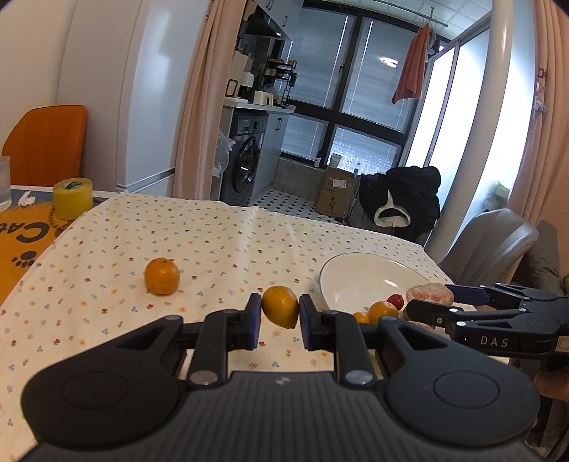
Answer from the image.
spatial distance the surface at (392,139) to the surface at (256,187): 4.9 ft
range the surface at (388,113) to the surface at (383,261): 8.4 ft
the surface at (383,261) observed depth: 1.3 ft
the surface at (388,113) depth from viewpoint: 7.8 ft
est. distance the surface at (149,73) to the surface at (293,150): 7.3 ft
